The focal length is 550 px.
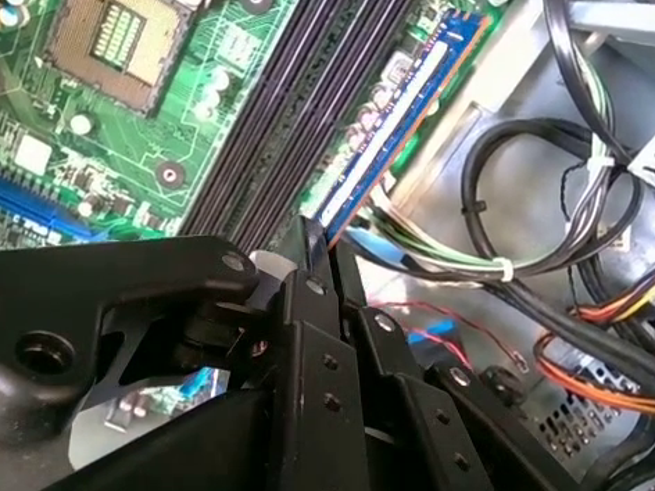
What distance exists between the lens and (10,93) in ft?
0.673

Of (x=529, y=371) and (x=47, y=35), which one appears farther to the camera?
(x=529, y=371)

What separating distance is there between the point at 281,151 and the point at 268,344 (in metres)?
0.126

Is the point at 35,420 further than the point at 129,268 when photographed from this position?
No

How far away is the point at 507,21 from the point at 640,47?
0.046 m

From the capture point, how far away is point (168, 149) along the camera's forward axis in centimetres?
21.9

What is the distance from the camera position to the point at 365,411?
104 millimetres

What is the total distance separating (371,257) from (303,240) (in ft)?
0.277

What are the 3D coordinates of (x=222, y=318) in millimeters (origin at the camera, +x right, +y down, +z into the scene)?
(-21, 14, 108)

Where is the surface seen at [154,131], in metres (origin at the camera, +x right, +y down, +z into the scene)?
(-0.068, -0.045, 0.215)

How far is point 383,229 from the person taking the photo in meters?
0.199

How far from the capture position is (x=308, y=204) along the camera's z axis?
9.03 inches

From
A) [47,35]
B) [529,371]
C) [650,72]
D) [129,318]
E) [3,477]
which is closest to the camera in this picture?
[3,477]

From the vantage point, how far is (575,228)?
20.1 centimetres

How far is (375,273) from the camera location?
0.259 metres

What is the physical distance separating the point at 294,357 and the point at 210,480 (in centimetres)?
2.7

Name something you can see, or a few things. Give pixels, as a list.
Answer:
- ram (396, 115)

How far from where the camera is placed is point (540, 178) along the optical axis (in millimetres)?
246
